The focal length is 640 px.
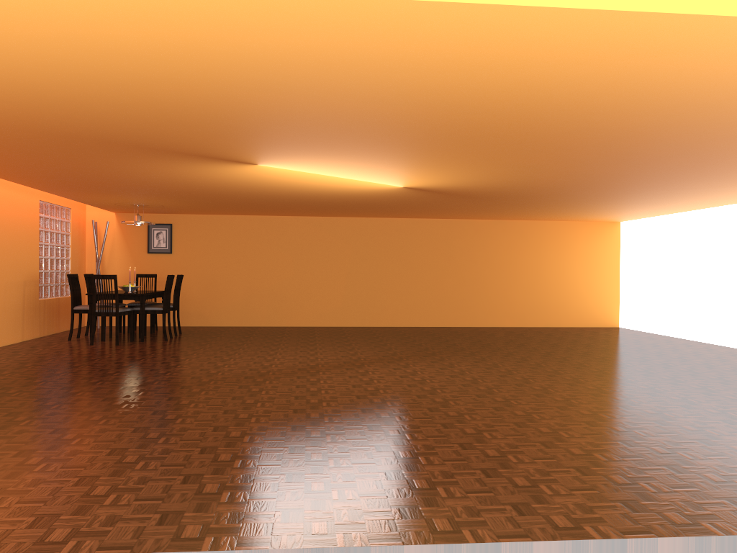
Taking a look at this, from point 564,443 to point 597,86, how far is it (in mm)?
1745

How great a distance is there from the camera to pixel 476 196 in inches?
279

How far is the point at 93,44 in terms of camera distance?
2422 mm

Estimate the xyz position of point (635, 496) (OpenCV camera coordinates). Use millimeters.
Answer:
(1038, 853, 2477)

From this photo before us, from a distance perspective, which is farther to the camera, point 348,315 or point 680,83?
point 348,315

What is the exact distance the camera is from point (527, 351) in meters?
7.09

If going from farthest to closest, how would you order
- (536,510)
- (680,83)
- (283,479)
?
(680,83) → (283,479) → (536,510)

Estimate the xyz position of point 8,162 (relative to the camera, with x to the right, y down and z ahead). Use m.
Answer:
(-2.90, -0.92, 5.14)

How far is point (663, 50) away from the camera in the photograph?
2431 mm

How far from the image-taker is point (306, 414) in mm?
3841

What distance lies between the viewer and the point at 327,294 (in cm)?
996

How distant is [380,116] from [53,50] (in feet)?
5.38

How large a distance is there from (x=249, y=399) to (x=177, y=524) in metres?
2.12

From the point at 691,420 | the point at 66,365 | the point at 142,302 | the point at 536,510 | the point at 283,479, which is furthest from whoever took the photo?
the point at 142,302

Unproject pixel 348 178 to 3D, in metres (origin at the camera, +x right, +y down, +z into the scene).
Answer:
(-0.18, -0.90, 5.87)

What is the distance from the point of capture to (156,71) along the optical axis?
9.02ft

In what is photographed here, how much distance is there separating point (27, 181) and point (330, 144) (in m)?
3.64

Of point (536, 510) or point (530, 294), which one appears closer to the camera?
point (536, 510)

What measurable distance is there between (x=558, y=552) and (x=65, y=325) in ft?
27.2

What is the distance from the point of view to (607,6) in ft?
6.76

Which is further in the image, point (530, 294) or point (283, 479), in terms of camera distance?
point (530, 294)

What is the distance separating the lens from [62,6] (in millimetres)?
2079

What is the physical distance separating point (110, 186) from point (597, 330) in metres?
7.10
